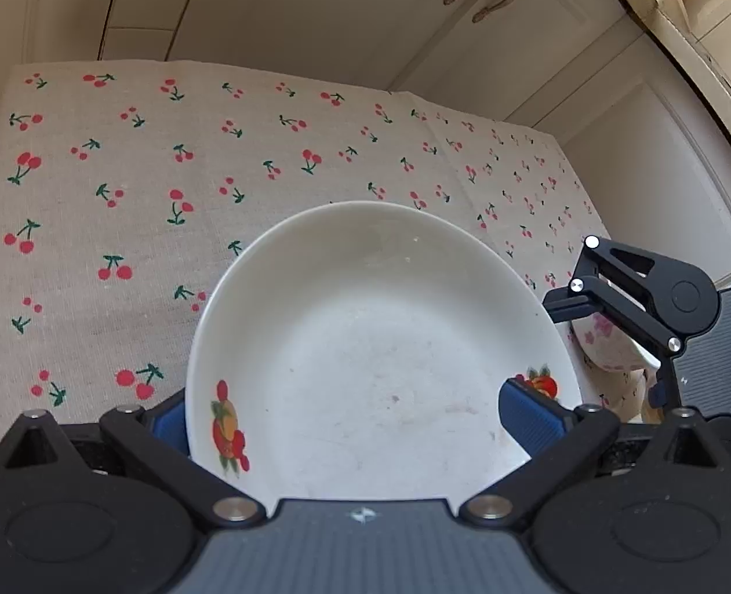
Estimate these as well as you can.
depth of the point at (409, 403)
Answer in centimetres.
About 18.5 centimeters.
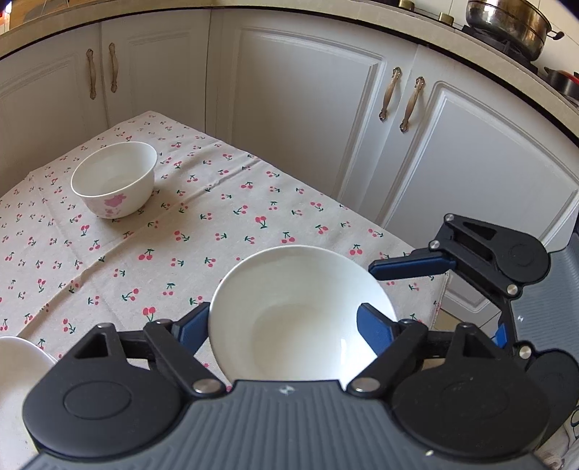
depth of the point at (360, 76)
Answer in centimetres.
About 54.2 centimeters.
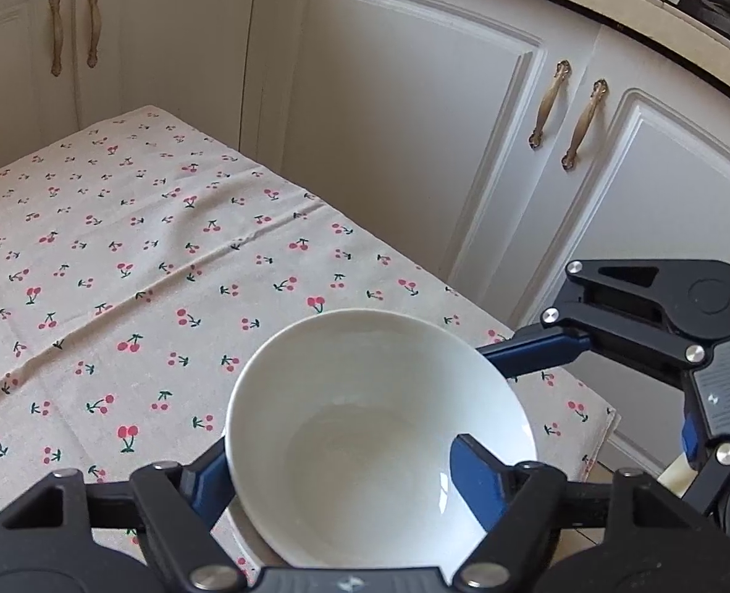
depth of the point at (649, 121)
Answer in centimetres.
About 48.7 centimeters.
